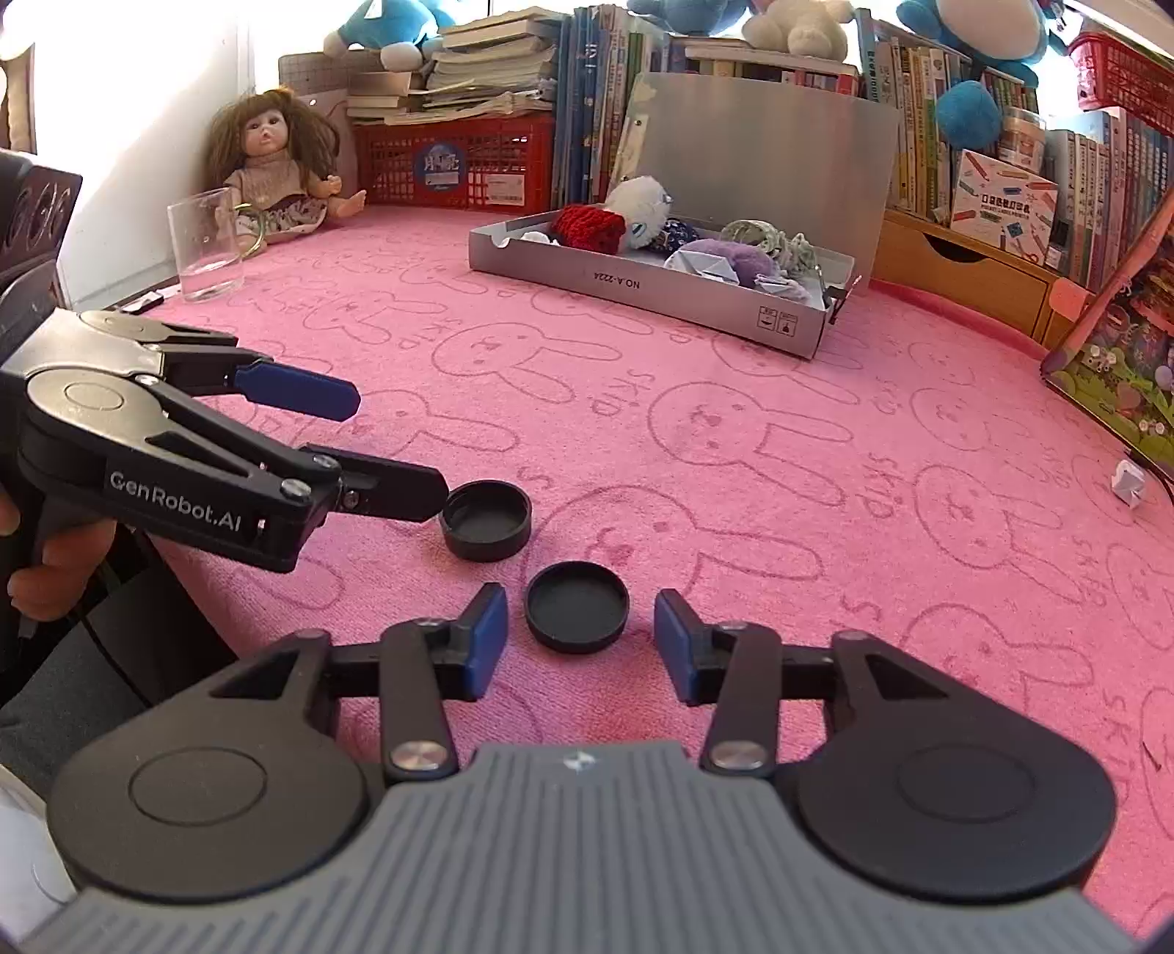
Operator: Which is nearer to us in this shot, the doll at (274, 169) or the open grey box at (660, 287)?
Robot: open grey box
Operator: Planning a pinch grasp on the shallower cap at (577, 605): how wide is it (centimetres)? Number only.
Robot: 3.2
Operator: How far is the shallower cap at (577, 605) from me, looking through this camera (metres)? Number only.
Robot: 0.167
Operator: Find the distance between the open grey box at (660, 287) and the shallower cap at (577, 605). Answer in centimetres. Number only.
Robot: 26.4
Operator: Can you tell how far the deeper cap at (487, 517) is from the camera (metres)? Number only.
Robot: 0.199
